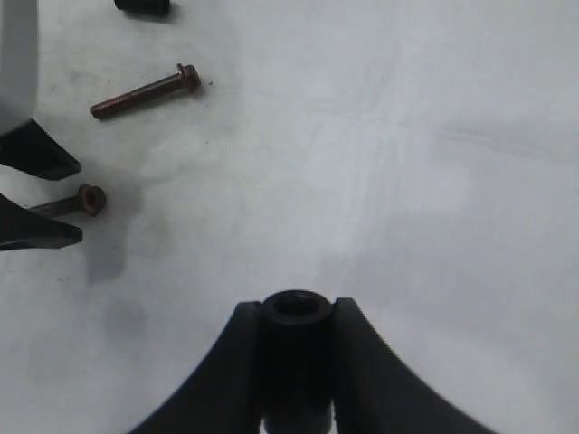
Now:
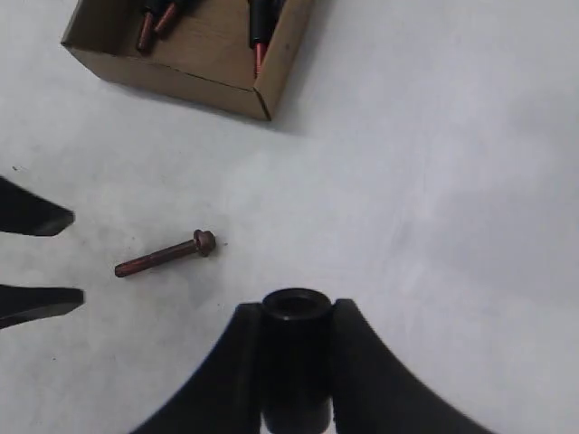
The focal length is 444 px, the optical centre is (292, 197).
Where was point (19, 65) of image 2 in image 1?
out of view
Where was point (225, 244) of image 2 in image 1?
[210, 82]
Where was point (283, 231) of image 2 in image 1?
[270, 65]
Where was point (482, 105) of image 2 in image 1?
out of view
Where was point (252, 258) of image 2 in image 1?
[240, 93]
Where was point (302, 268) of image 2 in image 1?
[292, 100]
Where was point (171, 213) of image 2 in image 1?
[149, 54]
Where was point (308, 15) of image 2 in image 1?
out of view
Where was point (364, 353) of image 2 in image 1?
on the gripper
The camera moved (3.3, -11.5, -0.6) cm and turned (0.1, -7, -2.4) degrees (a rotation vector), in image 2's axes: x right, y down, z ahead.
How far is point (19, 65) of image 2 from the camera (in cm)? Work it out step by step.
In image 1: out of view, so can't triangulate
Estimated depth ≈ 37.5 cm
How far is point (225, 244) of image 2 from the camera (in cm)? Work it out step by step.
In image 1: (210, 82)
Lens distortion: small
With the camera's turn undone = (210, 82) rotated by (-0.1, 7, 2.4) degrees = (270, 82)
Disparity in y = 82 - 244 = -162 px
Pixels from centre = 82 - 197 = -115 px
Depth = (focal length * move down - pixels from centre * move ahead) / disparity = (444 * (-11.5) - (-115) * (-0.6)) / (-162) = (-5106 - 69) / (-162) = -5175 / (-162) = 31.9 cm
